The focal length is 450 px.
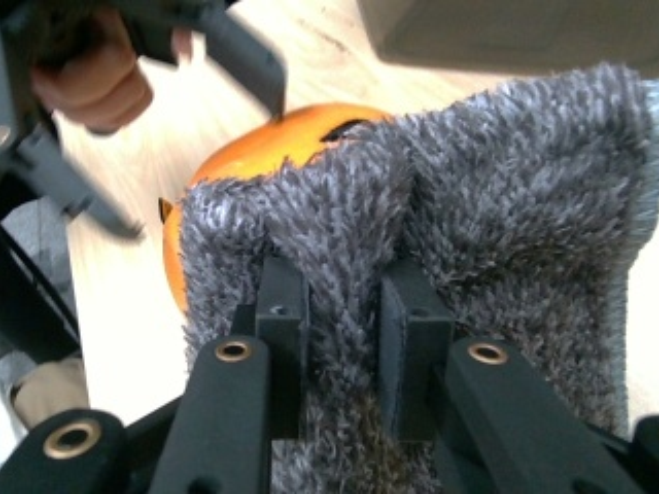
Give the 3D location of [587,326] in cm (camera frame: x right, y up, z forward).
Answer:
(5.6, -1.7, 10.2)

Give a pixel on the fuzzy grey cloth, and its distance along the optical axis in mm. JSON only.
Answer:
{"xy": [470, 204], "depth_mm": 83}

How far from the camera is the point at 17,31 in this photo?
0.473ft

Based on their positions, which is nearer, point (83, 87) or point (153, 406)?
point (83, 87)

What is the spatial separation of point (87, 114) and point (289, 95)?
0.604ft

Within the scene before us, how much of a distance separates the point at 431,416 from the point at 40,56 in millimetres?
191

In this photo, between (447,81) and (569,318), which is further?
(447,81)

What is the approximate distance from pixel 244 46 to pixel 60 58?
88mm

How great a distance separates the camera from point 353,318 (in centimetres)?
8.2

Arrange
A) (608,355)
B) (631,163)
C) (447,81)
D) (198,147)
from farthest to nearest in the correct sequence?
(198,147) → (447,81) → (608,355) → (631,163)

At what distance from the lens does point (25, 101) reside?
139mm

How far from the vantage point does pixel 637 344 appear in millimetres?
183

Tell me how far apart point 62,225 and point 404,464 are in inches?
63.52

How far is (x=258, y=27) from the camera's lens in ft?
1.44

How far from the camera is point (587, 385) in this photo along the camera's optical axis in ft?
0.35

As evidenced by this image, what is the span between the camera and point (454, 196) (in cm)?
8.3

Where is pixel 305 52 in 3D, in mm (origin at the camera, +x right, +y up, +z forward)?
(-21, 167, 383)

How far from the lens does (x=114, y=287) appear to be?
0.27m
